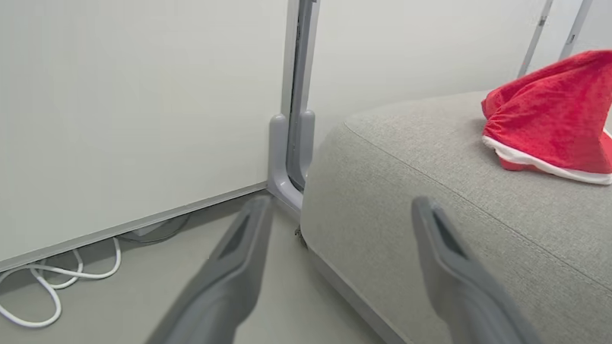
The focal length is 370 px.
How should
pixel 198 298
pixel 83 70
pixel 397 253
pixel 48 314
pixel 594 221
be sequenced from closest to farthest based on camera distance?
1. pixel 198 298
2. pixel 594 221
3. pixel 397 253
4. pixel 83 70
5. pixel 48 314

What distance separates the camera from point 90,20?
546mm

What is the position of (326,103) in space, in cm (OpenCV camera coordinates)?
(5.2, -16.3, 88.8)

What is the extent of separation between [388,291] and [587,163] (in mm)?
292

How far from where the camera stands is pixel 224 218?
0.882m

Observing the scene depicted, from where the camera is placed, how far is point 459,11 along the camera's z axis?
3.275ft

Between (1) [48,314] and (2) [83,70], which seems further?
(1) [48,314]

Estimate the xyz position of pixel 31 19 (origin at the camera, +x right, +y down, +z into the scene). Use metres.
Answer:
(-0.349, -0.195, 0.508)

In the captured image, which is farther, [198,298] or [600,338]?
[600,338]

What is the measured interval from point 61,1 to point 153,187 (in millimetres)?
328

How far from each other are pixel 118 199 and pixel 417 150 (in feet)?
1.728

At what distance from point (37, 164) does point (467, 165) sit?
0.613 m

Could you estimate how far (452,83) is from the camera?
1156 mm

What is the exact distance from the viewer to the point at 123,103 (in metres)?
0.623

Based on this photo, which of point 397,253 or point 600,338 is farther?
point 397,253

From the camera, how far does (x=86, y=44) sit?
1.826ft

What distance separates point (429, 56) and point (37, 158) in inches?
36.06

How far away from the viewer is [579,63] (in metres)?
0.389

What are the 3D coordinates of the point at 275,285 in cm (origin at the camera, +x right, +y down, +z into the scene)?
(-5.5, 21.7, 70.7)

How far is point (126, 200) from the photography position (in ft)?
2.302

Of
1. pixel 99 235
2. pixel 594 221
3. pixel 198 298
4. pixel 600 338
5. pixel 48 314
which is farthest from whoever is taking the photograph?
pixel 99 235

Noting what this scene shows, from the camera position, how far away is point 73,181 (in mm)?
631

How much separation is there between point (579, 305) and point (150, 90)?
2.140 feet
